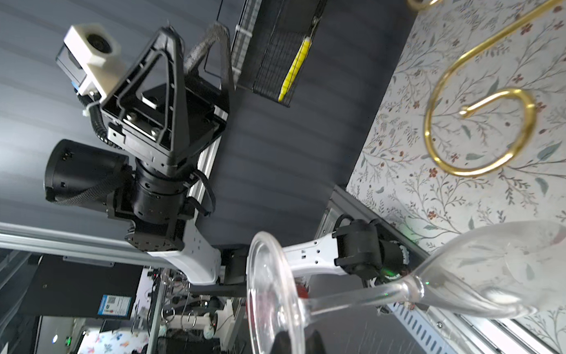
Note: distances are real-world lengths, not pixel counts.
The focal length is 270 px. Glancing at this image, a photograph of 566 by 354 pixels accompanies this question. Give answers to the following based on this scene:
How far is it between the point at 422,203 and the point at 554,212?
20.1cm

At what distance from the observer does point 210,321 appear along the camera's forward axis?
125.7 centimetres

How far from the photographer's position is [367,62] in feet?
2.372

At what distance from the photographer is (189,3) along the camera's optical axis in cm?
58.2

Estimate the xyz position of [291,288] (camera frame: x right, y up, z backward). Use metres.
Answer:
(0.003, -0.036, -0.093)

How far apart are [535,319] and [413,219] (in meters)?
0.232

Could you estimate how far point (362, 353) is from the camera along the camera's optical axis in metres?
0.550

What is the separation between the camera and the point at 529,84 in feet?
1.300

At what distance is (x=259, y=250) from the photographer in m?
0.123

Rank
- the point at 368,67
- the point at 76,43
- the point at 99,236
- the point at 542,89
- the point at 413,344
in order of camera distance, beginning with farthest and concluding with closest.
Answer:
the point at 368,67 → the point at 99,236 → the point at 413,344 → the point at 542,89 → the point at 76,43

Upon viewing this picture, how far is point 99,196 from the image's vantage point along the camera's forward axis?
0.961 feet

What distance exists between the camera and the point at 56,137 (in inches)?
23.08

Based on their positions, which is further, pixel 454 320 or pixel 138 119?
pixel 454 320

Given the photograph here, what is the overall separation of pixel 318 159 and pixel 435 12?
0.415 meters

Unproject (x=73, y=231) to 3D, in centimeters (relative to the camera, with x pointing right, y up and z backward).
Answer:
(-46.4, -11.6, -63.8)

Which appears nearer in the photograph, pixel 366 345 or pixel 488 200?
pixel 488 200

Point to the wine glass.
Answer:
(473, 274)

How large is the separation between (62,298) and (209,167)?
1.530ft
